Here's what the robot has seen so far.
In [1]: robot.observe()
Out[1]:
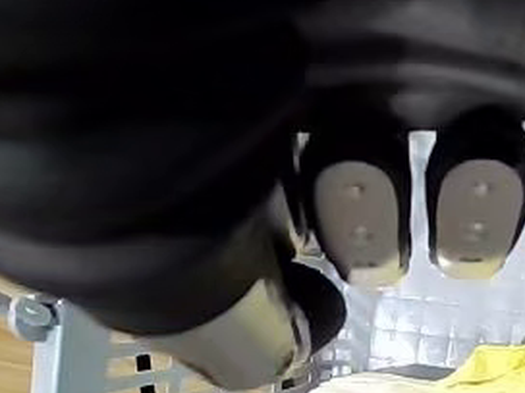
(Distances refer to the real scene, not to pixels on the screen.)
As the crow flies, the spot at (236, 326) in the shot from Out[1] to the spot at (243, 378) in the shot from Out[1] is 0.9 inches.
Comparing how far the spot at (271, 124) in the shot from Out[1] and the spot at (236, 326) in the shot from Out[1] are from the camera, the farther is the spot at (236, 326) in the shot from Out[1].
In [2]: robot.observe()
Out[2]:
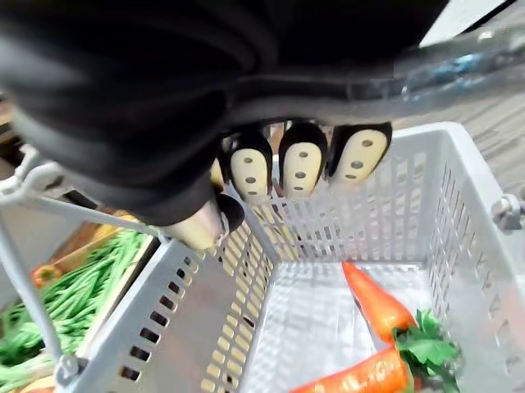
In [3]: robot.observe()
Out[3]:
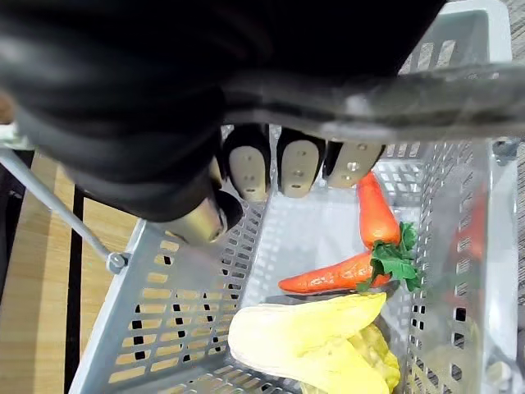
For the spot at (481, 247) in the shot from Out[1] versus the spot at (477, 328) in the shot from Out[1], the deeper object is the spot at (477, 328) in the shot from Out[1].
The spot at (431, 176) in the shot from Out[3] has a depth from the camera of 9.9 inches.
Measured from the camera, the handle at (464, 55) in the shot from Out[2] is 2.1 inches away.
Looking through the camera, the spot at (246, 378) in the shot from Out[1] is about 4.1 inches away.
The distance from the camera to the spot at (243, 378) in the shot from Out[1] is 4.1 inches.
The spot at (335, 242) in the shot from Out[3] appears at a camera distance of 13.3 inches.
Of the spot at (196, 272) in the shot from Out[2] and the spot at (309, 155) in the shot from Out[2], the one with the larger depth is the spot at (196, 272) in the shot from Out[2].
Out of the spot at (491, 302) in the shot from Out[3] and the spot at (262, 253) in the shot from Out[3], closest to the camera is the spot at (491, 302) in the shot from Out[3].
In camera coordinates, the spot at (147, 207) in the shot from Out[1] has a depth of 2.5 inches.
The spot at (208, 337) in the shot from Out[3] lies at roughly 11.5 inches from the camera.
